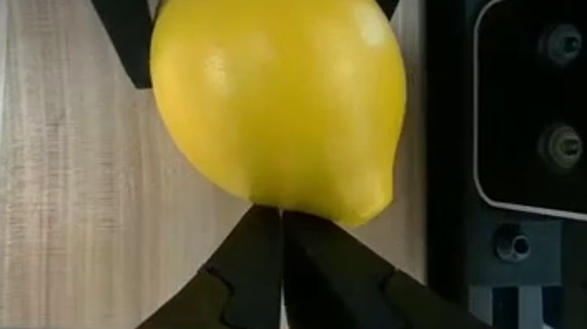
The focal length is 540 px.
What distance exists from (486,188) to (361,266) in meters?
0.049

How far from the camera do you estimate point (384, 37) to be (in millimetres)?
93

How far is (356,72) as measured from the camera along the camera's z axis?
0.293 feet

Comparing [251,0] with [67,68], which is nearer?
[251,0]

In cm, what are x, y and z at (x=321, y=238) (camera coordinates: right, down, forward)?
(0.4, 1.1, 8.6)

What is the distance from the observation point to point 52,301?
109 millimetres

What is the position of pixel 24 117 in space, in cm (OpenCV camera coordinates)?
(-5.7, -1.0, 10.7)

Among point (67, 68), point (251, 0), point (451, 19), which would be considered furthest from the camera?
point (451, 19)

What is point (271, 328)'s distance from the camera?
0.200ft

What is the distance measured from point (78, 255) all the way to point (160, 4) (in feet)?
0.181

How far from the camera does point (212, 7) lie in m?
0.089

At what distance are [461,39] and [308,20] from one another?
52 mm

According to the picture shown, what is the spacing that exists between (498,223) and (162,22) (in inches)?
3.33

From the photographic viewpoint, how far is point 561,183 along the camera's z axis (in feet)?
0.324

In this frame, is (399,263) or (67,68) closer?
(67,68)

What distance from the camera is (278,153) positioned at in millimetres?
93

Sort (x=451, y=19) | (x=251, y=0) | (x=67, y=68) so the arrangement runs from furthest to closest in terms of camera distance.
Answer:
(x=451, y=19)
(x=67, y=68)
(x=251, y=0)

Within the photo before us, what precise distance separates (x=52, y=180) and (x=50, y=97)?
0.058ft

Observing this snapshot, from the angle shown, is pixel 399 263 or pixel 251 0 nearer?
pixel 251 0

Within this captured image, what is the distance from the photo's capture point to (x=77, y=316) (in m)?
0.111

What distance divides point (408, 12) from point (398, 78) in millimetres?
42

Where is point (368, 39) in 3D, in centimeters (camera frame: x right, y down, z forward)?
(1.2, -2.1, 9.0)

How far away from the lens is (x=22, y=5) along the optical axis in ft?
0.348
